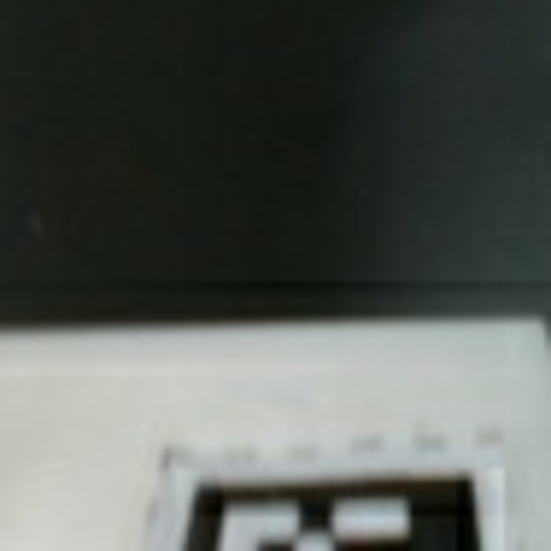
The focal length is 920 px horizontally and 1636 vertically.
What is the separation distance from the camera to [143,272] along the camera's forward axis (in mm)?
137

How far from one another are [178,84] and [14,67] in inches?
0.85

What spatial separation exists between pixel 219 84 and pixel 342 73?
1.7 centimetres

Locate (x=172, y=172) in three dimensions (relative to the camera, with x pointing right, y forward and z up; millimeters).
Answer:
(-14, 134, 8)

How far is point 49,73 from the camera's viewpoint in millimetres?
132

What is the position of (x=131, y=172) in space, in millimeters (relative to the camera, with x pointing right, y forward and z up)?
(-20, 134, 8)

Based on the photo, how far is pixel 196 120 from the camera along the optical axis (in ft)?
0.432

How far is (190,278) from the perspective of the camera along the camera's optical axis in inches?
5.37

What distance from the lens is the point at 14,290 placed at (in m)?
0.139

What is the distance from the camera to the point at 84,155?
0.134 meters

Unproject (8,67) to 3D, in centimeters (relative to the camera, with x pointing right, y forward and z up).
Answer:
(-3.5, 13.3, 1.6)

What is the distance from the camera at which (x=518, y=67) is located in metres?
0.126

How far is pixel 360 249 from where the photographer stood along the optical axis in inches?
5.25

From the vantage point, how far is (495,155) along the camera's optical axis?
0.129m
